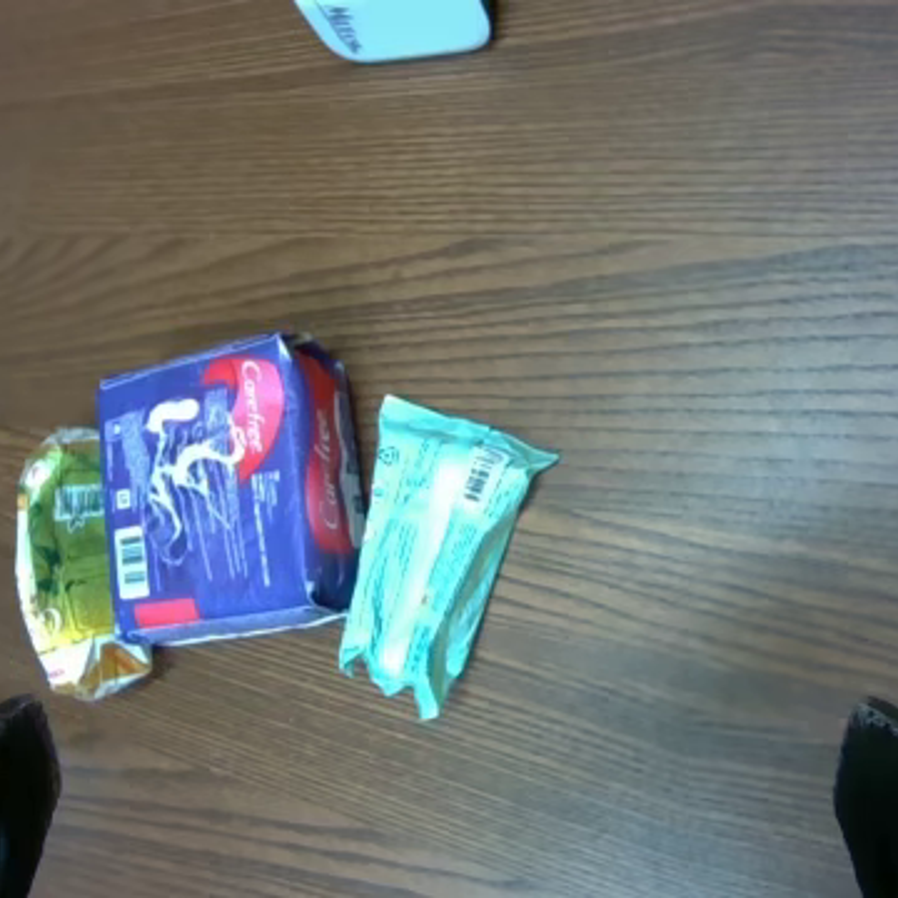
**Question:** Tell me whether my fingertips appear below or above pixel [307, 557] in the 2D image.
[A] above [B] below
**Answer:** [B]

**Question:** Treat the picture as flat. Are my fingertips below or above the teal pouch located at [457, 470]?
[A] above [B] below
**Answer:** [B]

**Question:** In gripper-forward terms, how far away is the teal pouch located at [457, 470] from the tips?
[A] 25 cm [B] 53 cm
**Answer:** [A]

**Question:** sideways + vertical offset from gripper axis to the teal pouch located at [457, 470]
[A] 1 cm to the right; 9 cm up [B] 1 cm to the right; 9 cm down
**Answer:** [B]

